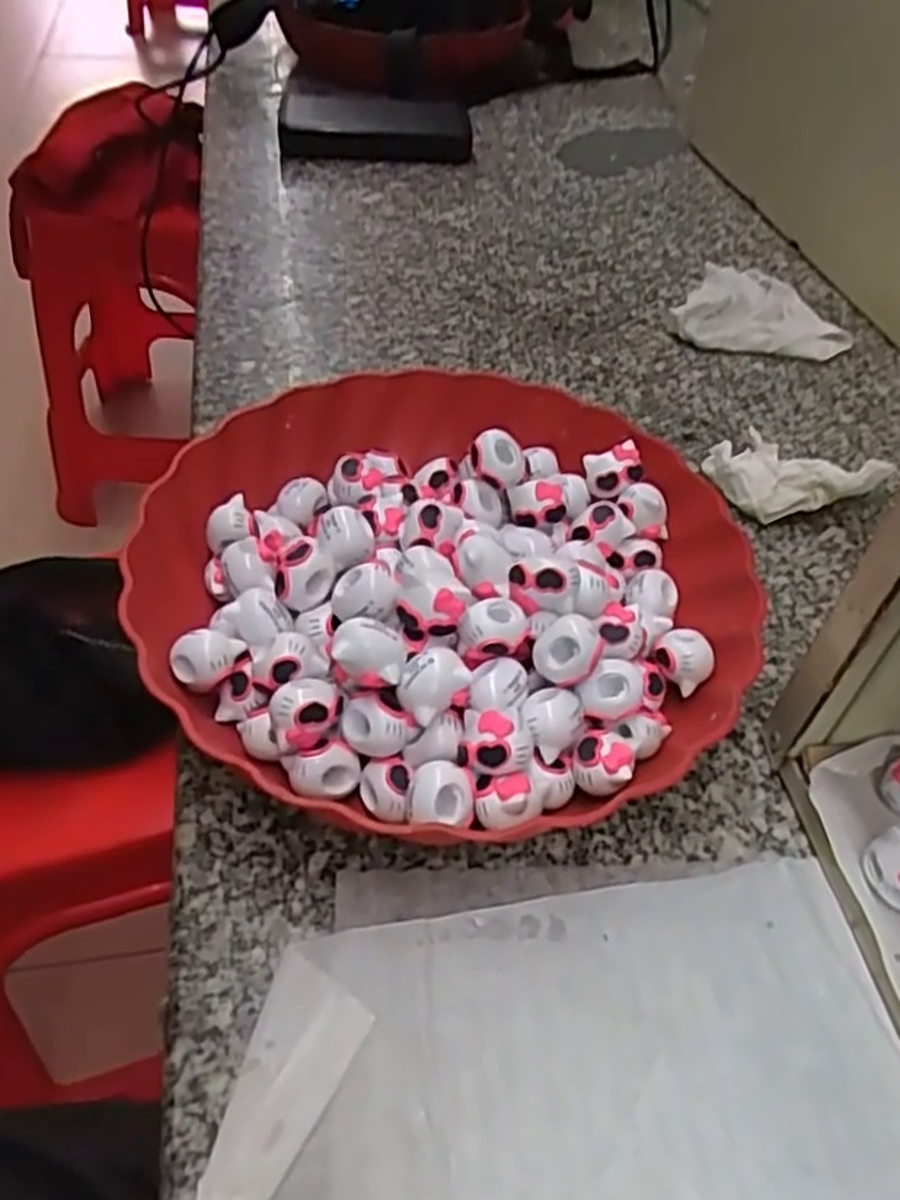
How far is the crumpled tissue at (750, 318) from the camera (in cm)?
60.2
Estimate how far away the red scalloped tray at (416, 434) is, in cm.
37.5
